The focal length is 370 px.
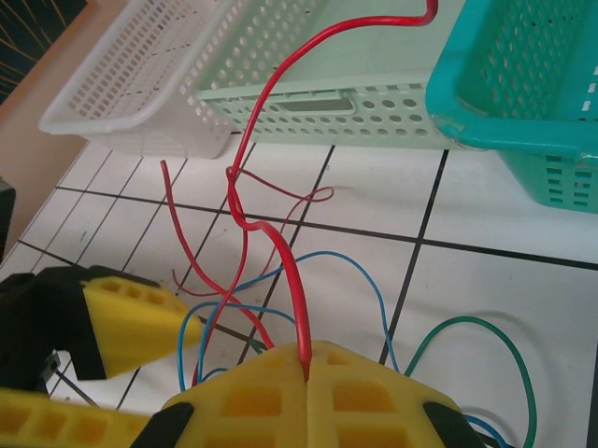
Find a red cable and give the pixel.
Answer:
[299, 313]

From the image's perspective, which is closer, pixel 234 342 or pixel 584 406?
pixel 584 406

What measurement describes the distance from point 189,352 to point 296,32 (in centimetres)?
35.9

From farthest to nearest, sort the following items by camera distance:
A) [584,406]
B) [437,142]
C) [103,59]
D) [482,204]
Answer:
[103,59] > [437,142] > [482,204] > [584,406]

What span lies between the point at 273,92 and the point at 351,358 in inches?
9.07

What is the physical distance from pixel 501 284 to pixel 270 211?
191 mm

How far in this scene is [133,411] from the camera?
0.293m

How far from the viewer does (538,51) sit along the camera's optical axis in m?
0.213

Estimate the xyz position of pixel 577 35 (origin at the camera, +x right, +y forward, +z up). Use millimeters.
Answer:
(193, 253, 134)

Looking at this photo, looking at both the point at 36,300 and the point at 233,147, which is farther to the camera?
the point at 233,147

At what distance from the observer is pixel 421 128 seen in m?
0.255

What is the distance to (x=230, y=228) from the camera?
34.4 centimetres

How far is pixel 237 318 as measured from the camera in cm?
28.8

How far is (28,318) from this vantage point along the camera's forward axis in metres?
0.172

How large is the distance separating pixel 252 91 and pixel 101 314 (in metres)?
0.188

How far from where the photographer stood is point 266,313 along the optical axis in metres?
0.277

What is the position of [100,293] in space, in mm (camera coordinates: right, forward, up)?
(-100, 185, -33)

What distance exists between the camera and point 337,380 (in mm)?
71
